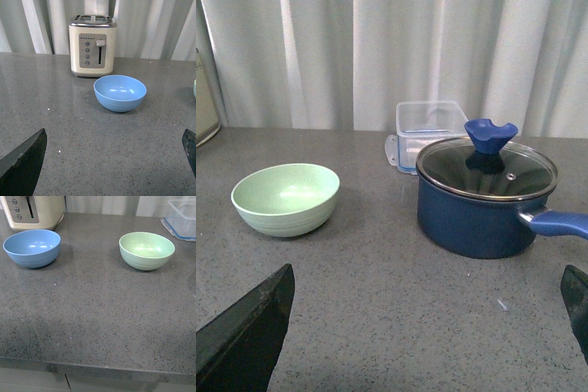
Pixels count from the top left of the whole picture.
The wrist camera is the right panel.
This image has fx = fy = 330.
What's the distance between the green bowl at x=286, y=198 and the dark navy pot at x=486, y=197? Around 28.8 centimeters.
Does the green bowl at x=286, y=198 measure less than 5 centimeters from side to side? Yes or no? No.
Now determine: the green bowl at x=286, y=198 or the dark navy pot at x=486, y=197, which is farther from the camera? The green bowl.
